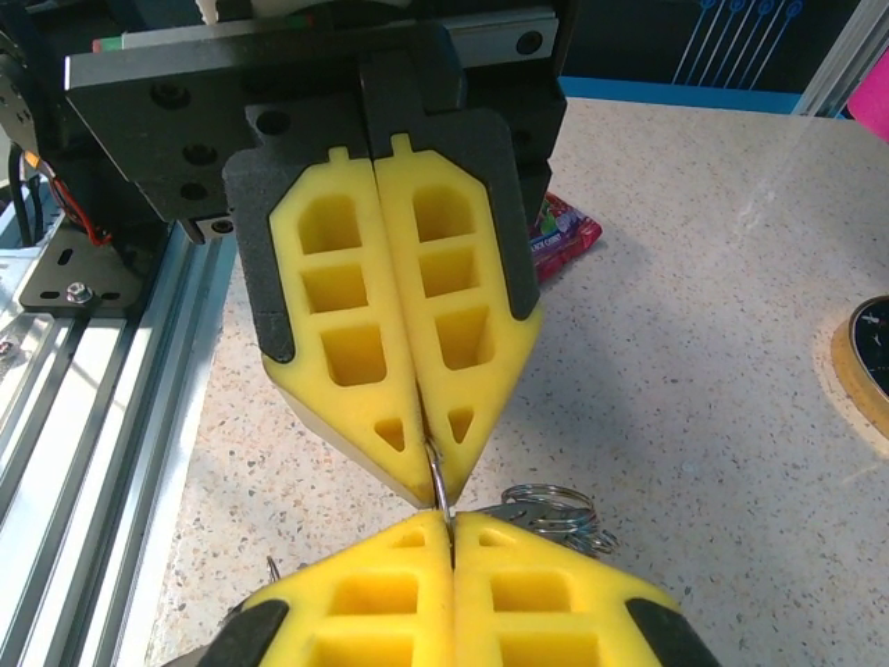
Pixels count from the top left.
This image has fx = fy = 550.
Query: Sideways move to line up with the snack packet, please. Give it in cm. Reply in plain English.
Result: 8.5 cm to the right, roughly.
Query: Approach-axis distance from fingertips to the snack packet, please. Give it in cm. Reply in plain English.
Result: It's 33.7 cm.
